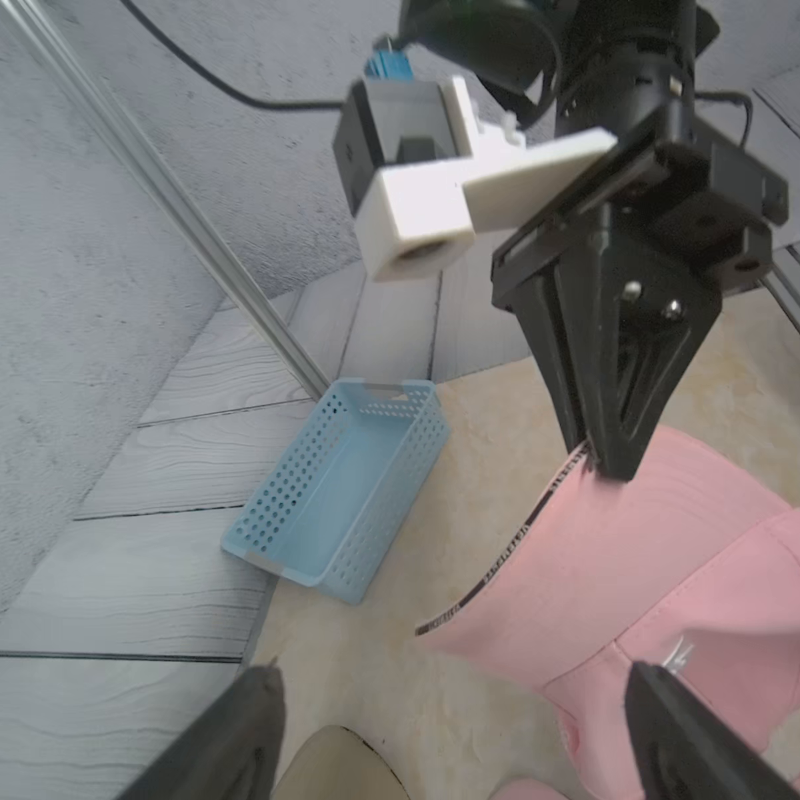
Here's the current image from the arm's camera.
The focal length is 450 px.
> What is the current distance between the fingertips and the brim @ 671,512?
The gap from the gripper tips to the brim @ 671,512 is around 12.2 centimetres.
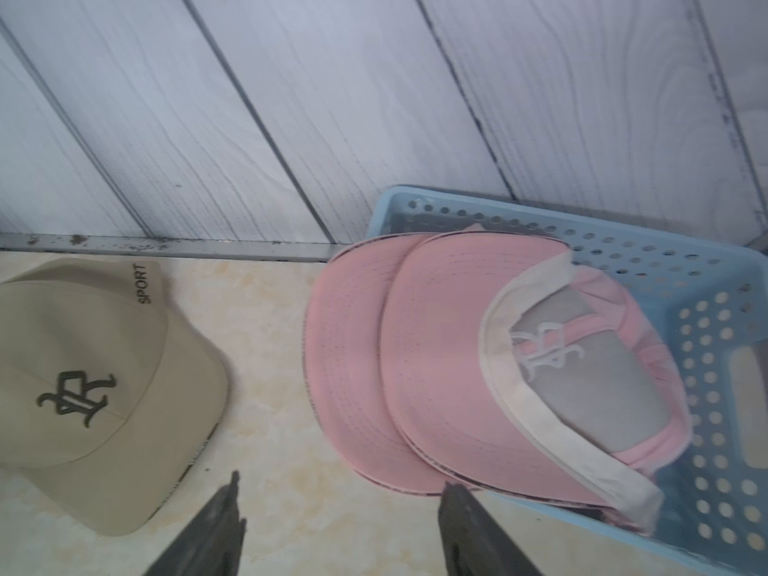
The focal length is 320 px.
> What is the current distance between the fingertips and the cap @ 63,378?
The gap from the gripper tips to the cap @ 63,378 is around 25.6 centimetres.
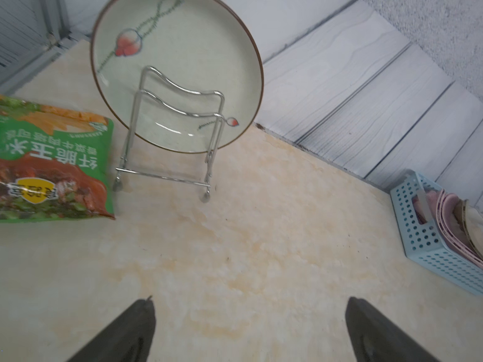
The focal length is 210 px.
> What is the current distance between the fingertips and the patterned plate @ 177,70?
The gap from the gripper tips to the patterned plate @ 177,70 is around 22.3 centimetres.
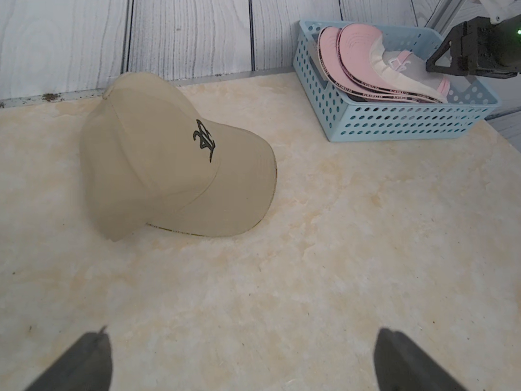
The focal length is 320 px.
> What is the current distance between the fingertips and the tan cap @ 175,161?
The gap from the gripper tips to the tan cap @ 175,161 is around 24.6 centimetres.
